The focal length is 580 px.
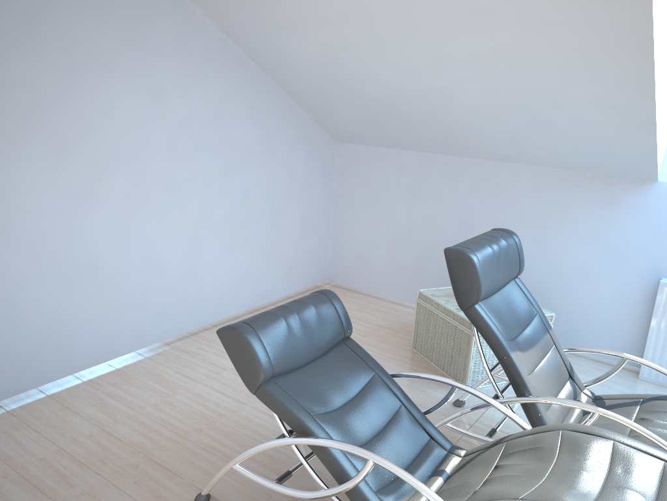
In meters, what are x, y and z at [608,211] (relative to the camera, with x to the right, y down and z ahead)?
(2.13, -0.30, 4.48)

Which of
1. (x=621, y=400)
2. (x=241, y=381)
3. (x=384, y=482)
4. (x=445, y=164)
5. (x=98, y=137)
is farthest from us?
(x=445, y=164)

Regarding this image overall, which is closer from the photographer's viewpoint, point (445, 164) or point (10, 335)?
point (10, 335)

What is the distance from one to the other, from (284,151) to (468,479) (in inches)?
137

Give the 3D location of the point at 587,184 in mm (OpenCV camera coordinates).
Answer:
(1992, -514, 4535)

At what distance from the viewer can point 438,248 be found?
537 cm

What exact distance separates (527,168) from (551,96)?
3.98 feet

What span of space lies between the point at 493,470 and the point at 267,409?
1702 millimetres

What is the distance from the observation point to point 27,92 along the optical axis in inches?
128

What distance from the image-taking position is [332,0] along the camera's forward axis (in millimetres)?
3429

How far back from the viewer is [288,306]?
2.79 meters

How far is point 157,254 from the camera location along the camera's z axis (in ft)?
13.9

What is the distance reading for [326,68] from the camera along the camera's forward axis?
4.31 metres

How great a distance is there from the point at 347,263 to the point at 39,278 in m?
3.14

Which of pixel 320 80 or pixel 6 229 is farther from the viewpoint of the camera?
pixel 320 80

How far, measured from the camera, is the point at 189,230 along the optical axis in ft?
14.6

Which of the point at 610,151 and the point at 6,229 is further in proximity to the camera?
the point at 610,151

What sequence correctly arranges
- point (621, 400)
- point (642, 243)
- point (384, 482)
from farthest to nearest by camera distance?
point (642, 243)
point (621, 400)
point (384, 482)

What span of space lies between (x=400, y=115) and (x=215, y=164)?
5.04 feet

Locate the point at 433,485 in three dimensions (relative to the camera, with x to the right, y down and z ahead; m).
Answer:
(0.44, 1.03, 2.52)

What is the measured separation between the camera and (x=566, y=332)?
15.8ft

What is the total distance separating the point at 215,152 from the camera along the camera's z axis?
14.8 feet

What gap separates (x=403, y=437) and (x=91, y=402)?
2.06 metres
